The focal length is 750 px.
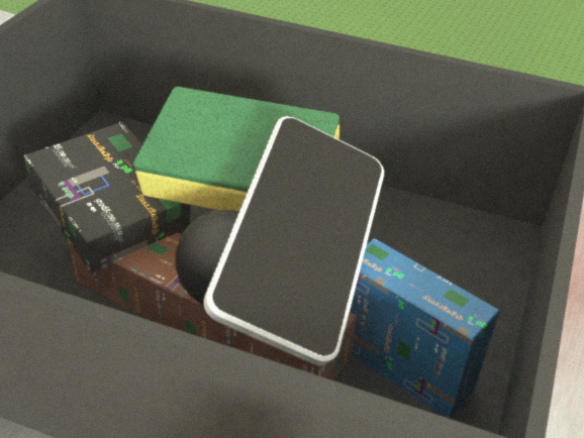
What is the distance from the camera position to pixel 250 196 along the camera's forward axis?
40.4 centimetres

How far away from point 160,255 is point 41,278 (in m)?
0.095

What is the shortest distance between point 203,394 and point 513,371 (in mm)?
200

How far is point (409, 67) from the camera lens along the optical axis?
1.737ft

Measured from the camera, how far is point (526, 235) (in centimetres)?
56.0

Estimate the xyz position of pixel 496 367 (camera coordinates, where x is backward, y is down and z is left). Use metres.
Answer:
(-0.464, 0.093, -0.127)

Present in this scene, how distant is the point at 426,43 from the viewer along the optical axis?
2.071 meters

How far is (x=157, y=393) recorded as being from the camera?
35.1cm

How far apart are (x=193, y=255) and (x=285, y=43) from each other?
0.215 metres

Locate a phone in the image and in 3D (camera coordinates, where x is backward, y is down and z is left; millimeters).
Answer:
[298, 243], at (-398, 13, -3)

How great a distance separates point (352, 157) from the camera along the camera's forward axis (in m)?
0.450

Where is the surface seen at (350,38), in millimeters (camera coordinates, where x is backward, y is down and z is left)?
(-536, -127, -41)

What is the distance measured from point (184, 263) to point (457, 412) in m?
0.181

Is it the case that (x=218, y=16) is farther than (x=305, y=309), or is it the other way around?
(x=218, y=16)

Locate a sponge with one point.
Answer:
(213, 146)

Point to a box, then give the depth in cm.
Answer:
(102, 196), 47.0 cm

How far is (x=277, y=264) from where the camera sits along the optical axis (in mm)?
385

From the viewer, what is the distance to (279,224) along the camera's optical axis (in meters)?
0.401
